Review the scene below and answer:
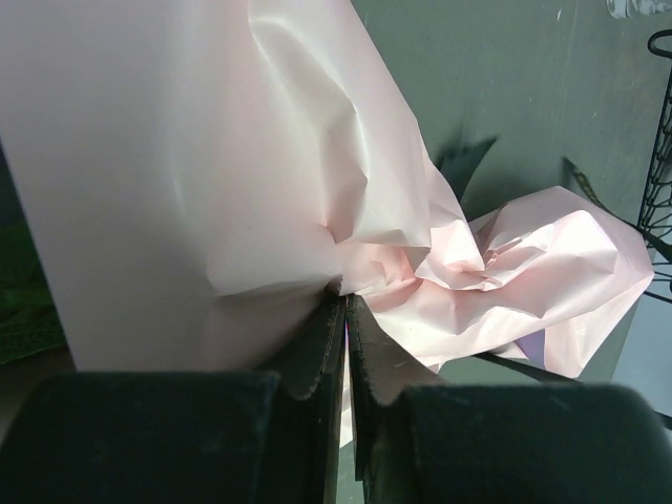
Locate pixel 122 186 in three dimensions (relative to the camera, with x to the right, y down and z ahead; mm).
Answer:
(-55, -17, 102)

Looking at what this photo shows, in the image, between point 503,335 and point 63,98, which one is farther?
point 503,335

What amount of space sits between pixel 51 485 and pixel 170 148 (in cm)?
8.8

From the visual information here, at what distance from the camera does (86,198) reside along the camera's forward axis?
99 mm

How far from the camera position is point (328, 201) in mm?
121

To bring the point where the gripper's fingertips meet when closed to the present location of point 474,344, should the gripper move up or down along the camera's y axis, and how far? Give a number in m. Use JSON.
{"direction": "down", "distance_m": 0.022}

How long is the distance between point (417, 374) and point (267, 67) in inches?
3.17

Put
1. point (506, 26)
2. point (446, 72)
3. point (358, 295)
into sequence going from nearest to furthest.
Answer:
point (358, 295)
point (446, 72)
point (506, 26)

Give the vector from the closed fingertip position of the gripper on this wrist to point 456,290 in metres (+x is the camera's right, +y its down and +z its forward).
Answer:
(0.049, -0.003, 0.029)

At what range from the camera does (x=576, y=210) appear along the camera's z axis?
204 millimetres

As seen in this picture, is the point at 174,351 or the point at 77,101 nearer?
the point at 77,101

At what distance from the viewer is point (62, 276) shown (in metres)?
0.099

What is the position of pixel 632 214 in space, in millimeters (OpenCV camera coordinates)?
(353, -46, 492)

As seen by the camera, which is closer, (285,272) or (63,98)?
(63,98)

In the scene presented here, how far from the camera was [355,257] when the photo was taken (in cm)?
13.9

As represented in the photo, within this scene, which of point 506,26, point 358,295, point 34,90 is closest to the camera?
point 34,90

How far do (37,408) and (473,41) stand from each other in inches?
8.51

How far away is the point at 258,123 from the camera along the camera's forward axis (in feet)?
0.352

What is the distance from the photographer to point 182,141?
103 millimetres

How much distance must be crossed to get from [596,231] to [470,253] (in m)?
0.086

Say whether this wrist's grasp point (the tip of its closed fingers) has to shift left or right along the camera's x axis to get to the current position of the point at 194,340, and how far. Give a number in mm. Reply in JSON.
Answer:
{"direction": "left", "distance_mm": 44}

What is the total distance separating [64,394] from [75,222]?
0.080 metres

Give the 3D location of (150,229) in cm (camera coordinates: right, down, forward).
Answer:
(-5.0, -0.6, 10.7)

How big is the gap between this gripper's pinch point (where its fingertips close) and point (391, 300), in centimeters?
2.0

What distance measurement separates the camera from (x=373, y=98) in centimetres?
11.5

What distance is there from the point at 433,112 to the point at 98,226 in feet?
0.482

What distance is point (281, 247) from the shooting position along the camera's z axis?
0.119 m
